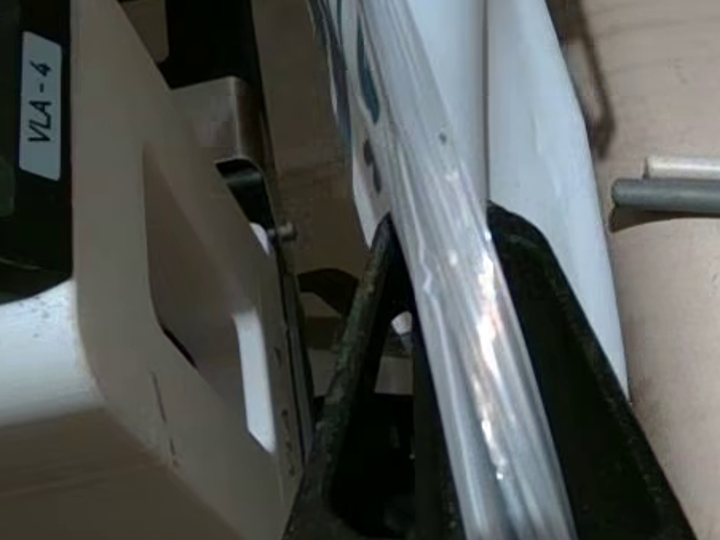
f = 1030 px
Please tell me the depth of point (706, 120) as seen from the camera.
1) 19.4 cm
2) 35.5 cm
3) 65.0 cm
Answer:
2
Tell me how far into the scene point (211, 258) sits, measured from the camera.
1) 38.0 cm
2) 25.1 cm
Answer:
1
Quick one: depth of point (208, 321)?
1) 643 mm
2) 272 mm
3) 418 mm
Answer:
3
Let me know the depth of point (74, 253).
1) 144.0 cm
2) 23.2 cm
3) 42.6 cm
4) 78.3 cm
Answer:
2
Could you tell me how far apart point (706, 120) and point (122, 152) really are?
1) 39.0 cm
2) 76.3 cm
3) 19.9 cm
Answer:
3
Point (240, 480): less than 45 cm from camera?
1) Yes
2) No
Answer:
1
